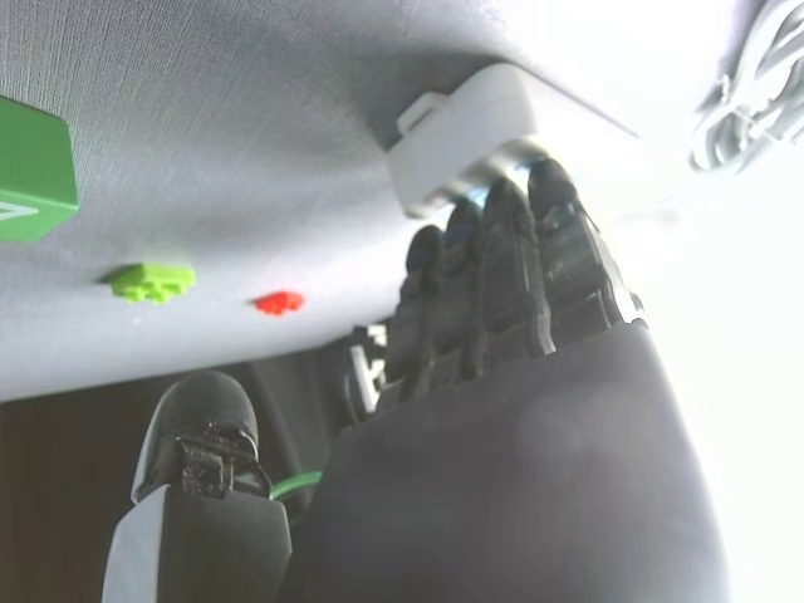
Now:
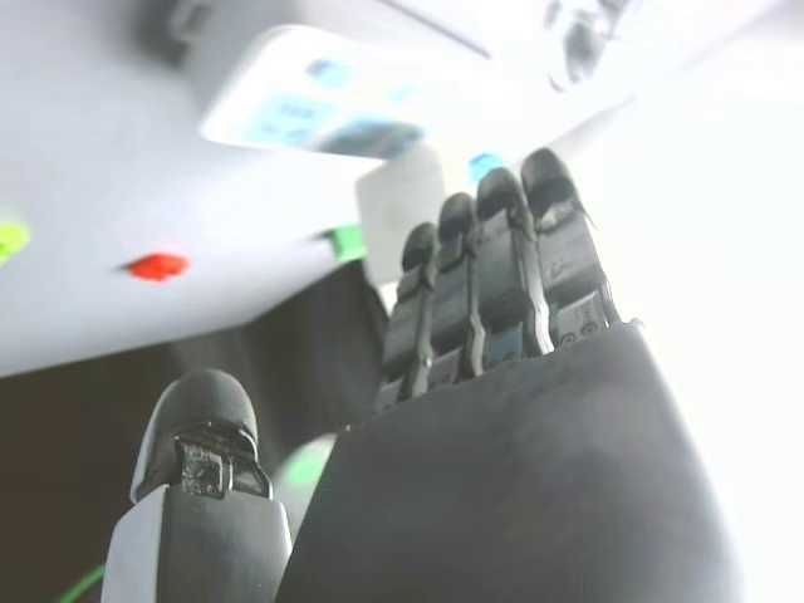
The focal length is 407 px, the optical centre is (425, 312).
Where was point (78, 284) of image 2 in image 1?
[208, 314]
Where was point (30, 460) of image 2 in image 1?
[121, 464]
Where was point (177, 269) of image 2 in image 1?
[296, 305]
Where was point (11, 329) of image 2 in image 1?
[136, 347]
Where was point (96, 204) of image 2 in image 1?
[260, 254]
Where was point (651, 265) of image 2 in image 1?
[740, 327]
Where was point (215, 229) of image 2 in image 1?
[338, 272]
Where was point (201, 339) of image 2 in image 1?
[278, 359]
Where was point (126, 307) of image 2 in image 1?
[233, 331]
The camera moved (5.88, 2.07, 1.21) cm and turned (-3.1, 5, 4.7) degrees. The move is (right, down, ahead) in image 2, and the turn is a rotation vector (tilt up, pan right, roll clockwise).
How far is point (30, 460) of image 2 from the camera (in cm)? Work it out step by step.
Same point in image 1: (121, 464)
Lens distortion: too large to triangulate
Depth by eye ≈ 46.3 cm
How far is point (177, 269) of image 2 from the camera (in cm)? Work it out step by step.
Same point in image 1: (296, 305)
Lens distortion: small
Corrected for the turn = (296, 305) rotated by (3.1, -5, -4.7) degrees = (254, 295)
Shift in x = 254 − 177 = 77 px
Pixels from centre = 254 − 425 = -171 px
Depth = (focal length × move right − pixels from centre × move ahead) / shift = (407 × 5.88 − (-171) × 1.21) / 77 = (2393.16 − (-206.91)) / 77 = 2600.07 / 77 = 33.8 cm
